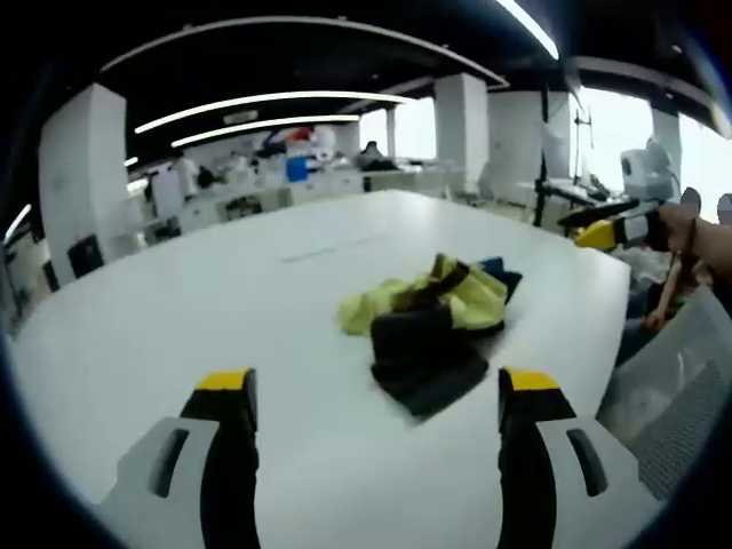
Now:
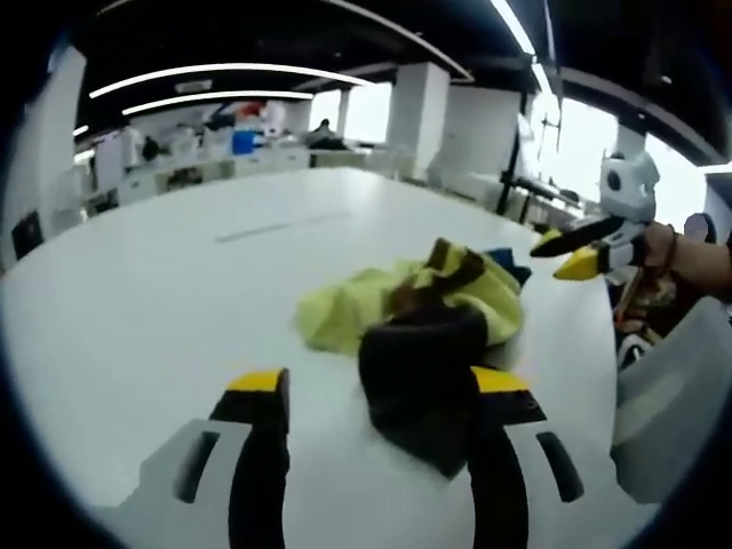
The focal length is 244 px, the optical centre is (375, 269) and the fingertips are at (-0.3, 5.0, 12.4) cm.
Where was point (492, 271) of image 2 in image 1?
[474, 276]
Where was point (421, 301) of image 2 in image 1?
[416, 299]
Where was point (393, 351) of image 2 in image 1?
[388, 328]
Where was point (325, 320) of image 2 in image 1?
[354, 315]
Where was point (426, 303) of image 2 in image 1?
[419, 300]
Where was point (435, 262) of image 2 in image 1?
[435, 272]
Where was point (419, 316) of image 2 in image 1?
[410, 307]
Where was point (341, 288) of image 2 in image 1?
[366, 293]
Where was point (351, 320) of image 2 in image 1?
[371, 314]
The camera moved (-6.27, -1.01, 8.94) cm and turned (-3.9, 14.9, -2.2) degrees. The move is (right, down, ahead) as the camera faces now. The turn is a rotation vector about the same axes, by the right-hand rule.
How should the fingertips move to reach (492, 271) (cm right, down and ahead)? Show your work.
Match in image 1: (474, 276)
Lens distortion: small
With the camera's turn undone = (474, 276) rotated by (3.9, -14.9, 2.2) degrees = (406, 262)
Parallax in x = 406 - 492 = -86 px
Pixels from centre = 406 - 375 = 31 px
Depth = (focal length · move right - pixels from centre · move ahead) / parallax = (244 · (-6.27) - 31 · 8.94) / (-86) = (-1529.88 - 277.14) / (-86) = -1807.02 / (-86) = 21.0 cm
Right of the camera ≈ 11.0 cm
Down from the camera ≈ 0.2 cm
From the fingertips = (right, down, depth) - fingertips = (11.0, 0.2, 21.0) - (-0.3, 5.0, 12.4) = (11.3, -4.8, 8.6) cm
Between the fingers? no
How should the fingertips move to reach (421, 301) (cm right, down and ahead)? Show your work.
Match in image 1: (416, 299)
Lens distortion: small
With the camera's turn undone = (416, 299) rotated by (3.9, -14.9, 2.2) degrees = (351, 282)
Parallax in x = 351 - 421 = -70 px
Pixels from centre = 351 - 375 = -24 px
Depth = (focal length · move right - pixels from centre · move ahead) / parallax = (244 · (-6.27) - (-24) · 8.94) / (-70) = (-1529.88 - (-214.56)) / (-70) = -1315.32 / (-70) = 18.8 cm
Right of the camera = (x - centre x) · depth / focal length = (421 - 375) · 18.8 / 244 = 3.5 cm
Down from the camera = (y - centre y) · depth / focal length = (301 - 269) · 18.8 / 244 = 2.5 cm
From the fingertips = (right, down, depth) - fingertips = (3.5, 2.5, 18.8) - (-0.3, 5.0, 12.4) = (3.8, -2.5, 6.4) cm
Between the fingers? no
